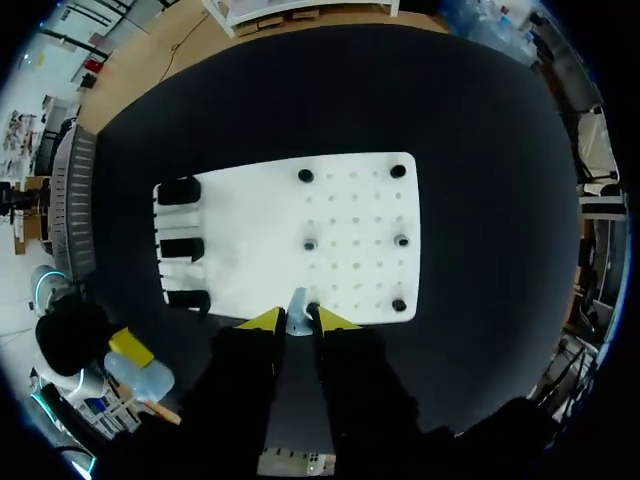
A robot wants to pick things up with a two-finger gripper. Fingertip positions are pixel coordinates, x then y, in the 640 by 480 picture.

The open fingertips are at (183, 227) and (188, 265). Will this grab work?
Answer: Yes

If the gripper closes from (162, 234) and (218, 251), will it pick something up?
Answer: Yes

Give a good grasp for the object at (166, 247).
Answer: [[185, 226], [188, 265]]

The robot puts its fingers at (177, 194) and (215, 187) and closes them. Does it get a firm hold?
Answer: No

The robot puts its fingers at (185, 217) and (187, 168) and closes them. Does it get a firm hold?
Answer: Yes

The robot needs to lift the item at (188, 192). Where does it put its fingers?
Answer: [[183, 214], [184, 172]]

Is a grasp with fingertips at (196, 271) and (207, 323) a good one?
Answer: Yes

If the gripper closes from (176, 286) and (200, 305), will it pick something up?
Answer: No

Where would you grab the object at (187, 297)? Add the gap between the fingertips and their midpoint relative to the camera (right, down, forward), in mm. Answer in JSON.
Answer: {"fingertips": [[169, 288], [226, 308]], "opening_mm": 87, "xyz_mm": [-127, 73, 208]}

